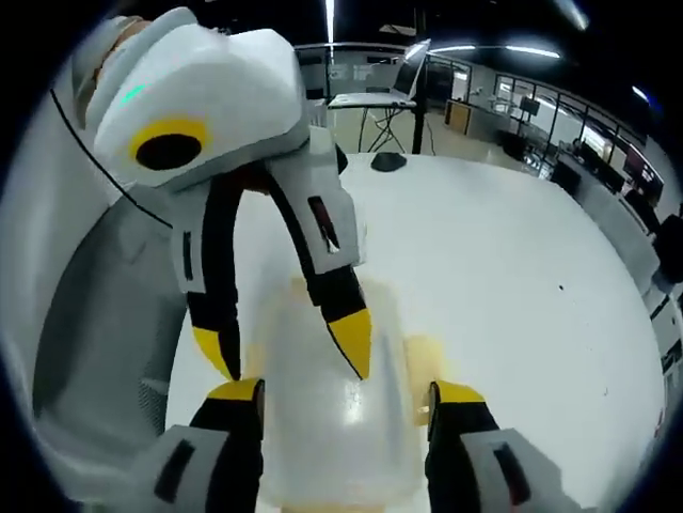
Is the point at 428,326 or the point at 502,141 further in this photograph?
the point at 502,141

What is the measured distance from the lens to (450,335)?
224mm

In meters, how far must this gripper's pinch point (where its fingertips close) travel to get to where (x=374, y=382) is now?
0.088

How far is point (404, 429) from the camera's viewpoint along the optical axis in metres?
0.165

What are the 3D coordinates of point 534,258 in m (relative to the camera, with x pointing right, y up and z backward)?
(0.345, 0.026, -0.297)

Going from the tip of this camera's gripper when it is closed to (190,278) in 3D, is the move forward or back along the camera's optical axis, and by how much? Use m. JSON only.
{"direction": "back", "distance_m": 0.021}

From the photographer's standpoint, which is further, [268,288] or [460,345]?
[268,288]

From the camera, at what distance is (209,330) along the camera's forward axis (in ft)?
0.377

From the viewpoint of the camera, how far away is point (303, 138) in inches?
3.14

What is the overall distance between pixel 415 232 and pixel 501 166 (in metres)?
3.575

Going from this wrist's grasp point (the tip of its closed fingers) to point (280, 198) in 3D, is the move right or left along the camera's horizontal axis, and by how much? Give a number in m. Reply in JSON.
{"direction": "left", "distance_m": 0.041}

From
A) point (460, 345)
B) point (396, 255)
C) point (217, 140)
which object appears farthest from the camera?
point (396, 255)

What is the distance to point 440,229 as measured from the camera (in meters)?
0.342

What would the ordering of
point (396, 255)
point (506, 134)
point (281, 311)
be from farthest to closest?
point (506, 134)
point (396, 255)
point (281, 311)

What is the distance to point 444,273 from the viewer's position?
28.2 centimetres

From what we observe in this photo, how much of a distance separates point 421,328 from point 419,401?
0.081 meters

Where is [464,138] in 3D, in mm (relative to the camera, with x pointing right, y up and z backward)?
(2401, 2637, -3373)

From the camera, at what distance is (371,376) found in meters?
0.201

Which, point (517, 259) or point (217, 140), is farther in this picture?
point (517, 259)

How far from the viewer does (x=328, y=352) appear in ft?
0.722

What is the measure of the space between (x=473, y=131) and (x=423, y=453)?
516.6 cm

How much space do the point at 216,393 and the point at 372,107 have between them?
2.412 feet

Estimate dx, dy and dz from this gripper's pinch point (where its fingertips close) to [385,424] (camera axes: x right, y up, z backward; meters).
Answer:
(0.028, -0.084, -0.042)

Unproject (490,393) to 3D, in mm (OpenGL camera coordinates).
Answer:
(155, -128, -174)

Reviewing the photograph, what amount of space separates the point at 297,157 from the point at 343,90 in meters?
6.272

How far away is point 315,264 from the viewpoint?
0.100 m

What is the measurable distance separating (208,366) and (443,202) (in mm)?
467
